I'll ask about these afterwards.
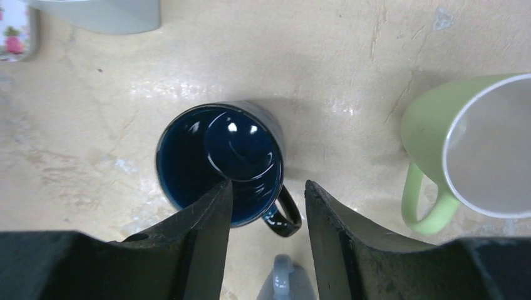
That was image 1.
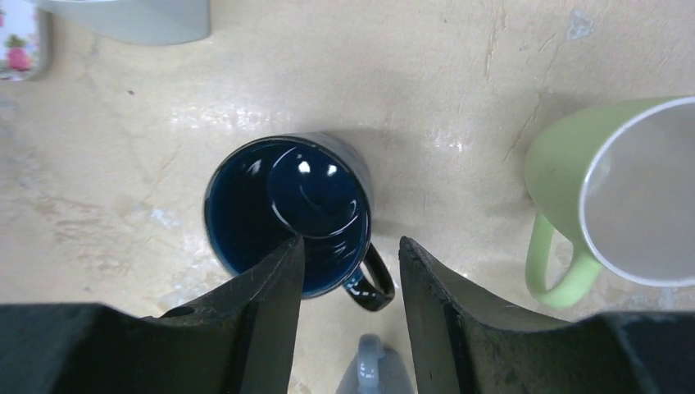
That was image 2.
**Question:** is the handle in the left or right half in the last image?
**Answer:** right

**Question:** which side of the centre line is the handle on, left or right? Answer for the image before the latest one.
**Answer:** right

